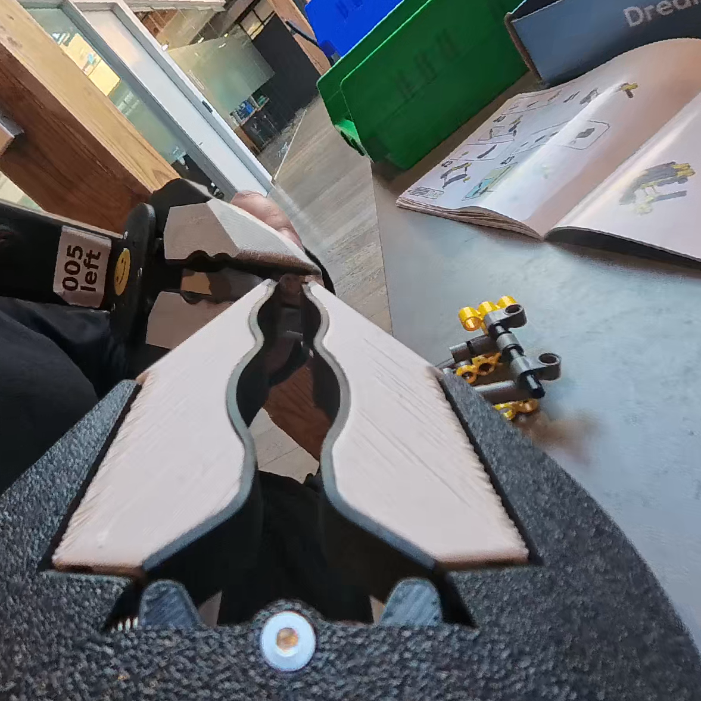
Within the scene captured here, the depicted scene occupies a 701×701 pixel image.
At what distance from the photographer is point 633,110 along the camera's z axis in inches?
10.36

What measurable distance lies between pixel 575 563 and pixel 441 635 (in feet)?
0.080

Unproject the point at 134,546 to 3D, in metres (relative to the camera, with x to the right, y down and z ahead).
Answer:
(-0.030, 0.026, 0.063)

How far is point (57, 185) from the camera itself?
776 millimetres

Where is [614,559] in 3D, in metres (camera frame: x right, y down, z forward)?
(0.034, 0.028, 0.070)

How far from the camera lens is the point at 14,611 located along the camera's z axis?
0.177 ft

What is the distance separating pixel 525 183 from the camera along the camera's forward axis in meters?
0.277

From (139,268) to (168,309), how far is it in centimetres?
3.8

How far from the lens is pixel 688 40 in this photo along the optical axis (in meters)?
0.264

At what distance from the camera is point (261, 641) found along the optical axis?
0.171 ft

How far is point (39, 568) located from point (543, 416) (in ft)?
0.550

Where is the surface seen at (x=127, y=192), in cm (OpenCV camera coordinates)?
(-39.3, -27.8, 78.8)

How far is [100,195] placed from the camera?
789 mm

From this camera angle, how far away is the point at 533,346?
21.3 centimetres

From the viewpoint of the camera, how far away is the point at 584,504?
7.7 cm
